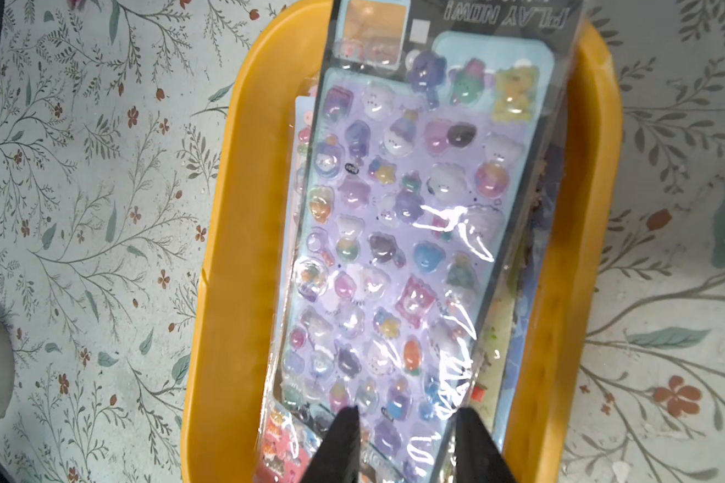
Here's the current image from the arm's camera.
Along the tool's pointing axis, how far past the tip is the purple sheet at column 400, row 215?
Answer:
7cm.
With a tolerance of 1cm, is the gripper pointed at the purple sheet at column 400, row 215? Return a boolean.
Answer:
False
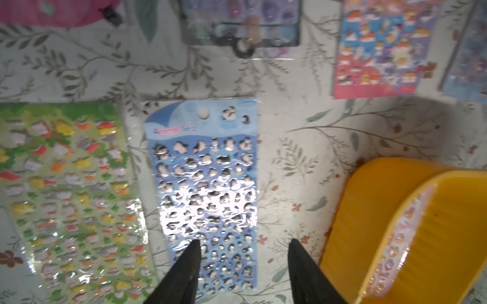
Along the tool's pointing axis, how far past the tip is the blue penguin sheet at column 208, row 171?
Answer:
8cm.
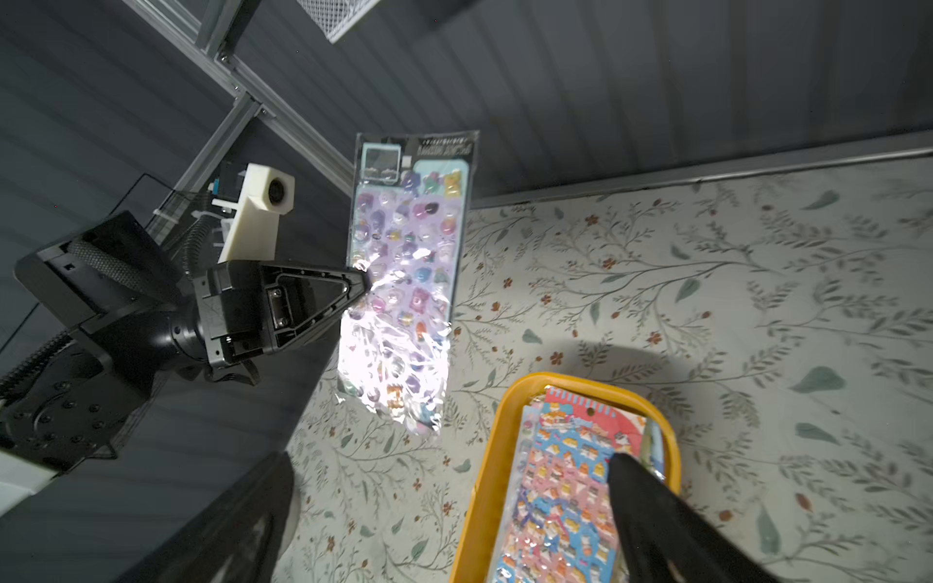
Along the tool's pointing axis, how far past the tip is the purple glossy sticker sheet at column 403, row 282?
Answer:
14cm.
